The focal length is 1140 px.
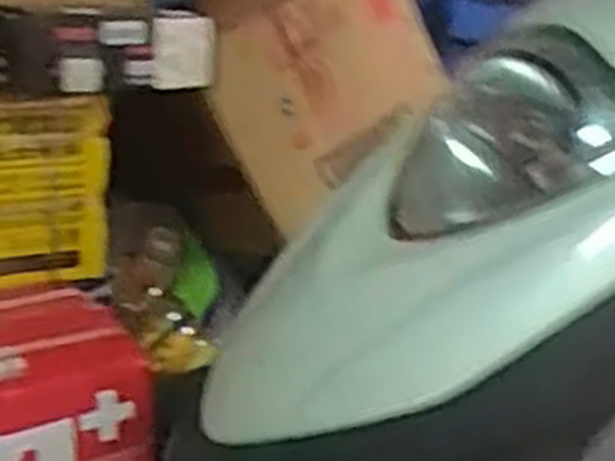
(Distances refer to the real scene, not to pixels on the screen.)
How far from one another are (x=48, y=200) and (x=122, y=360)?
21.7 centimetres

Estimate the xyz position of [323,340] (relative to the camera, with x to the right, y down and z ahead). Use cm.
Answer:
(1.3, 8.8, 91.5)

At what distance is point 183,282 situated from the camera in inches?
60.12

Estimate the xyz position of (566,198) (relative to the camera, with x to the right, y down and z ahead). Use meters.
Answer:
(0.205, -0.025, 0.898)

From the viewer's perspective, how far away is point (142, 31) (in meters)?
1.123

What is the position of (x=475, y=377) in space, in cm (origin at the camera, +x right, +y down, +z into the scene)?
(12.7, 11.1, 86.1)

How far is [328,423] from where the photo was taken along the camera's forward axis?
0.897 m

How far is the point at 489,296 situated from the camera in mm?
873

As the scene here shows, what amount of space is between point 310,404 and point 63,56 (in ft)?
1.284

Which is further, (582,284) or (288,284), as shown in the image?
(288,284)

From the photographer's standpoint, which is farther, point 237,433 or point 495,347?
point 237,433

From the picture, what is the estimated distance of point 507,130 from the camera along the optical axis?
1047 millimetres

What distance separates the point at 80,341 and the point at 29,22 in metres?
0.287

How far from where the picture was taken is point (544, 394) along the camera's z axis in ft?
2.811

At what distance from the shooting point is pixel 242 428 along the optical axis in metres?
0.948

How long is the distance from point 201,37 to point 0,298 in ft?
1.090

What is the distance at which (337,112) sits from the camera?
138.3 centimetres

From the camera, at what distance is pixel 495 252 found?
2.918ft

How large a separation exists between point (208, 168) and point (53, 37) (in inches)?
16.72

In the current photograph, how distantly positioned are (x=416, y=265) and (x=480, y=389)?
0.388 feet
